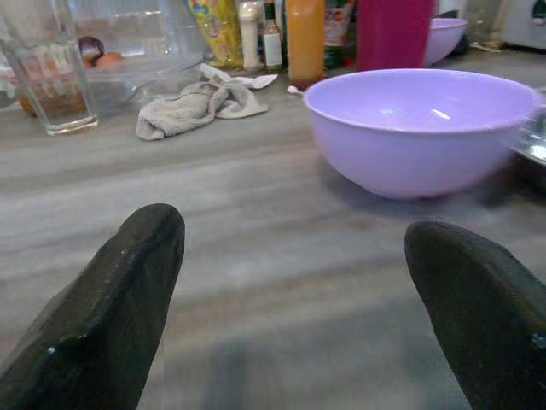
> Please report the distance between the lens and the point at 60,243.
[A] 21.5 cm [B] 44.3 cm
A
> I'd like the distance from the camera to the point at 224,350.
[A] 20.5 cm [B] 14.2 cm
B
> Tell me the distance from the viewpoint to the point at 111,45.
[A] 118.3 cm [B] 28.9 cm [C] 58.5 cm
C
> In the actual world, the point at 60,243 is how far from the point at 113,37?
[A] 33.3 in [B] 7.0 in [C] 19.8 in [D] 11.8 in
C
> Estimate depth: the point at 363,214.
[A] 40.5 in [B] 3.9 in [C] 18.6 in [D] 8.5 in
D
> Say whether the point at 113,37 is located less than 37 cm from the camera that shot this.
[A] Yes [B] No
B
